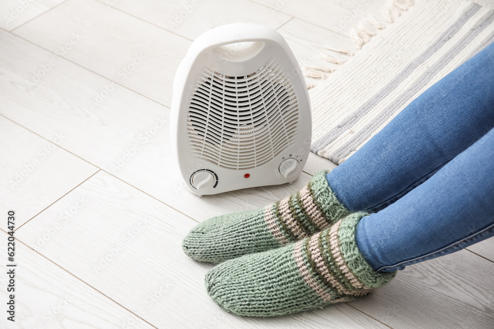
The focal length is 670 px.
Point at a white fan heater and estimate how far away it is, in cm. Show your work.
Location: (240, 111)
Opposite edges: (234, 189), (244, 23)
Size in pixels = √((244 - 234)² + (189 - 23)²) = 166 px
Actual size ≈ 23.4 cm
Distance from the camera = focal length · actual size / size in pixels = 670 · 23.4 / 166 = 94.4 cm
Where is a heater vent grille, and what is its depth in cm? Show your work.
Location: (242, 117)
Opposite edges: (188, 135), (296, 99)
Size in pixels = √((296 - 188)² + (135 - 99)²) = 114 px
Actual size ≈ 16.1 cm
Distance from the camera = focal length · actual size / size in pixels = 670 · 16.1 / 114 = 94.6 cm
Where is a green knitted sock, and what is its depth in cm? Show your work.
Location: (297, 274)
Opposite edges: (210, 294), (395, 272)
Size in pixels = √((395 - 210)² + (294 - 272)²) = 186 px
Actual size ≈ 24.5 cm
Distance from the camera = focal length · actual size / size in pixels = 670 · 24.5 / 186 = 88.3 cm
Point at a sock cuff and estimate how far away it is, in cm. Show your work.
Location: (355, 254)
Opposite edges: (341, 220), (374, 287)
Size in pixels = √((374 - 341)² + (287 - 220)²) = 75 px
Actual size ≈ 9.3 cm
Distance from the camera = focal length · actual size / size in pixels = 670 · 9.3 / 75 = 83.1 cm
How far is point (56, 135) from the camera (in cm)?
116.6
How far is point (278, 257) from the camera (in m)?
0.892
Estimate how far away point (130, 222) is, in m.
1.030
